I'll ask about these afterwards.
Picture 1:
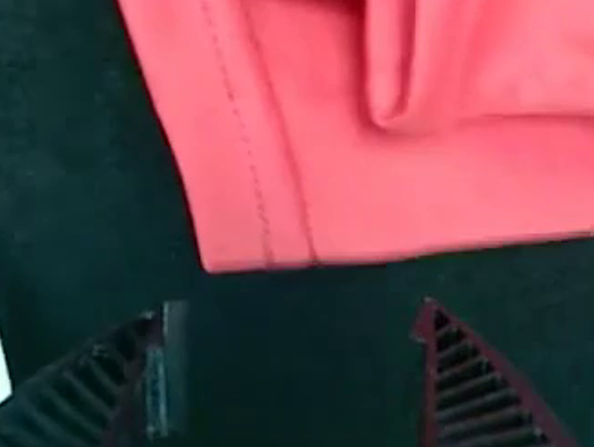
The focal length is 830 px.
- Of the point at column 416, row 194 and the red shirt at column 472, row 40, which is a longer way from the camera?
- the point at column 416, row 194
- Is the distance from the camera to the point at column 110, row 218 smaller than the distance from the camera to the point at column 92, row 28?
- no
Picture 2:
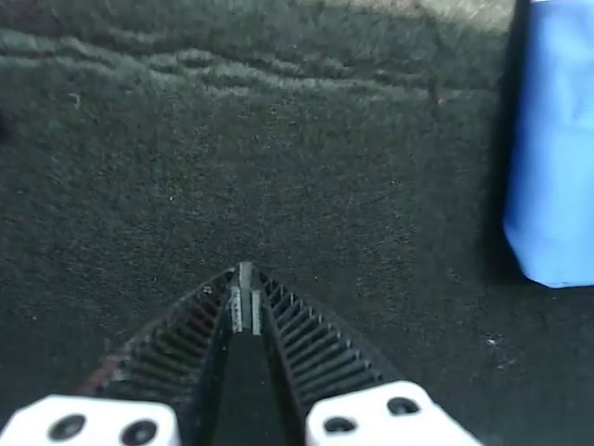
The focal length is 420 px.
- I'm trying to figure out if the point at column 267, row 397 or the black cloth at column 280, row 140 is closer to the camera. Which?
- the black cloth at column 280, row 140
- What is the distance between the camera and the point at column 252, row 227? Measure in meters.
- 0.191 m
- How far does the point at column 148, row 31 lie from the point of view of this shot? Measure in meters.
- 0.164 m
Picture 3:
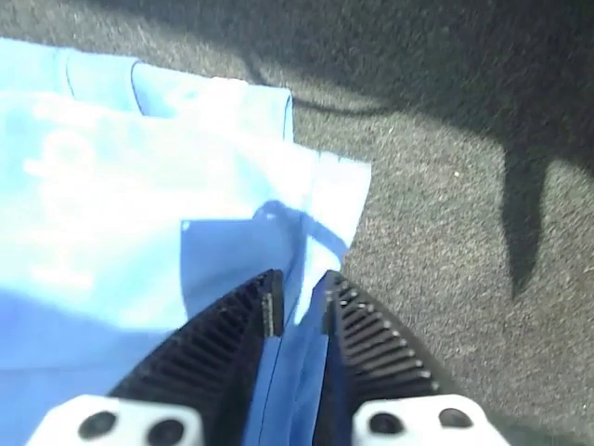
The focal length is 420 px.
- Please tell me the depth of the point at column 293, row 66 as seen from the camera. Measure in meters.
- 0.161 m
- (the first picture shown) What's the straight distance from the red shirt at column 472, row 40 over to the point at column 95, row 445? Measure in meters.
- 0.093 m
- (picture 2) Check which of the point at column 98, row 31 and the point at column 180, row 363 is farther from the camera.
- the point at column 98, row 31
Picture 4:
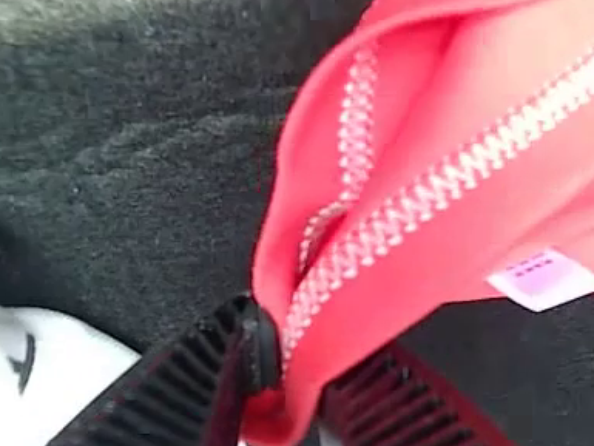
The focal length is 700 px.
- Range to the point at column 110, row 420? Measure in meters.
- 0.097 m
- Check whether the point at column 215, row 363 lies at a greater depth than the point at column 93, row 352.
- no
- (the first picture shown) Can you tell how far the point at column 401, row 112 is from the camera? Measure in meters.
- 0.150 m
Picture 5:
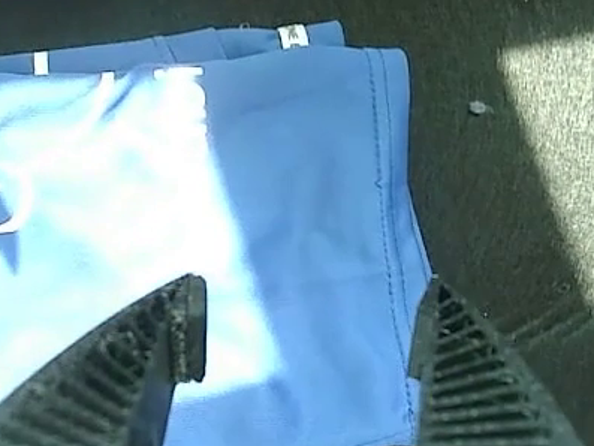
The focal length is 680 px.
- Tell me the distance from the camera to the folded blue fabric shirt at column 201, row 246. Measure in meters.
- 0.247 m
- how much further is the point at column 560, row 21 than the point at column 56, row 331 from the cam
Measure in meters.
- 0.099 m
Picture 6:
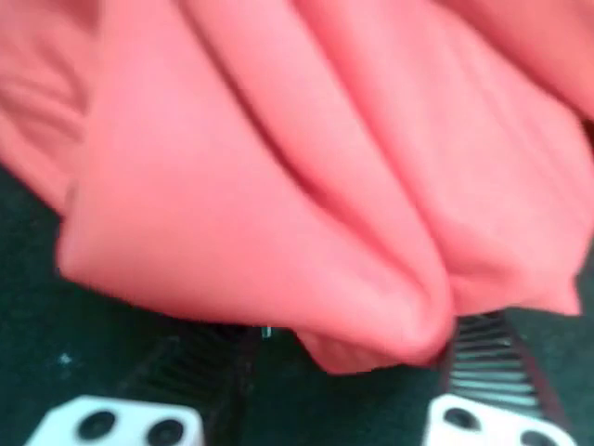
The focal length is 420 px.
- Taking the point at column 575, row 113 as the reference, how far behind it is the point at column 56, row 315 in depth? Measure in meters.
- 0.028 m
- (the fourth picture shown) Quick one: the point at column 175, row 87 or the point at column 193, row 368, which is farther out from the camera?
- the point at column 175, row 87
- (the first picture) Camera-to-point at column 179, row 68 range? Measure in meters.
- 0.140 m
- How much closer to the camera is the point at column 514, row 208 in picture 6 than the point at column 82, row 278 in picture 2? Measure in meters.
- 0.094 m
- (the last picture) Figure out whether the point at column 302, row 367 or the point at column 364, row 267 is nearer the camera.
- the point at column 364, row 267
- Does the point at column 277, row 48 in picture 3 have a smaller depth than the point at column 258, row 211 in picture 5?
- yes
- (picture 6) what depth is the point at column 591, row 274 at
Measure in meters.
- 0.126 m
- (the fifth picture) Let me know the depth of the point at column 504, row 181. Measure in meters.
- 0.309 m
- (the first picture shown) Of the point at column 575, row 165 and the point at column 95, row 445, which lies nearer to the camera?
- the point at column 95, row 445
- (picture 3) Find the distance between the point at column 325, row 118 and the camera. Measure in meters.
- 0.165 m
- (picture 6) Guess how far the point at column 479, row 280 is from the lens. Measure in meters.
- 0.101 m
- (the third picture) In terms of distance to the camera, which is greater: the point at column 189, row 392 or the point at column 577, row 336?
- the point at column 577, row 336
